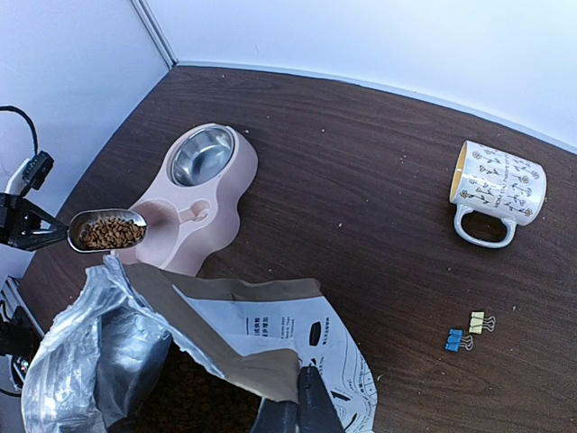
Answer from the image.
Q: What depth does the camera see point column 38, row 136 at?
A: Approximately 19.8 inches.
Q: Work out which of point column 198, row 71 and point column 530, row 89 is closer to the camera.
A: Point column 530, row 89.
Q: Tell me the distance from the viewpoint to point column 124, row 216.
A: Approximately 15.0 inches.
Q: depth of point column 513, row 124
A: Approximately 17.3 inches.
